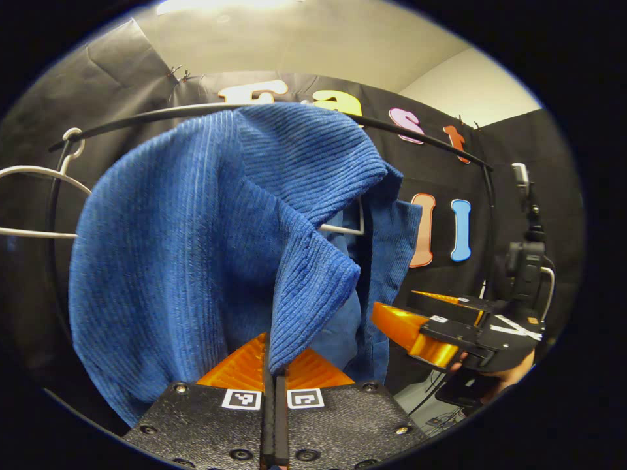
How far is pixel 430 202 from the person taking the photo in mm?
673

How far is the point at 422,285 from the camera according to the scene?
66.0 centimetres

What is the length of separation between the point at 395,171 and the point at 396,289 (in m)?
0.17

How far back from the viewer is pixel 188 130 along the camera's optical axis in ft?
0.28

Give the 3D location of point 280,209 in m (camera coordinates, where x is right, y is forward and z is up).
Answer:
(-0.018, 0.112, 0.016)

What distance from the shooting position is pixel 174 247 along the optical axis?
0.08 metres

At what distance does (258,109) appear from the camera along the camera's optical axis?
108 mm

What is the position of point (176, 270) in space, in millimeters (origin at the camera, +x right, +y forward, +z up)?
(-60, 77, -18)

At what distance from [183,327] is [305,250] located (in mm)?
73

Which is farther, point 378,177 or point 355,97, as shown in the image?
point 355,97

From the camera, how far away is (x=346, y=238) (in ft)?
0.96

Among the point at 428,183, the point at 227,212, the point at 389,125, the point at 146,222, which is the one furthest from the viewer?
the point at 428,183

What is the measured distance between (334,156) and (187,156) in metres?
0.08

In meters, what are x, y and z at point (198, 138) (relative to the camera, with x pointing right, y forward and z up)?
(-0.058, 0.086, 0.059)

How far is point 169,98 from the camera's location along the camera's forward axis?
0.54 metres

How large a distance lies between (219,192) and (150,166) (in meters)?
0.04

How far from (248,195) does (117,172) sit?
0.231ft

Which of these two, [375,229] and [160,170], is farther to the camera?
[375,229]

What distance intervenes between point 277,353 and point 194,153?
12.0 centimetres

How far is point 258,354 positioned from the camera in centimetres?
9.8

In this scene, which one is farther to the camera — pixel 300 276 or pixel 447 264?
pixel 447 264

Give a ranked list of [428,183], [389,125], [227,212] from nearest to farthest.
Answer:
[227,212], [389,125], [428,183]

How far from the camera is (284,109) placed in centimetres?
10.8
